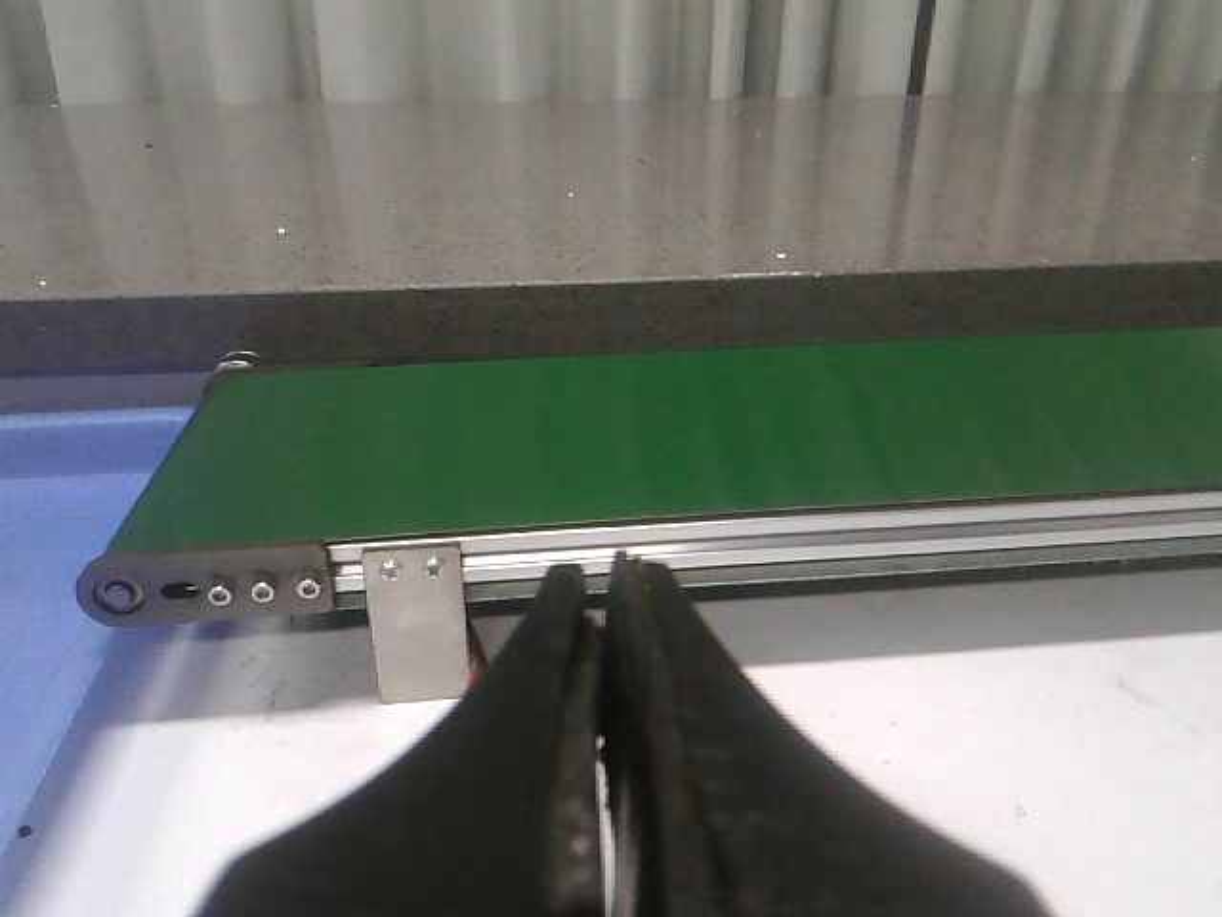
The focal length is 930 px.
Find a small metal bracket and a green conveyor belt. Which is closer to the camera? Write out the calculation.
Small metal bracket: at (413, 583), depth: about 33.1 cm
Green conveyor belt: at (562, 440), depth: about 38.9 cm
Depths: 33.1 < 38.9
Closer: small metal bracket
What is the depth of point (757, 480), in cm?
36.0
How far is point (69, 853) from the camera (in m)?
0.29
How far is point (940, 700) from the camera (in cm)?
35.4
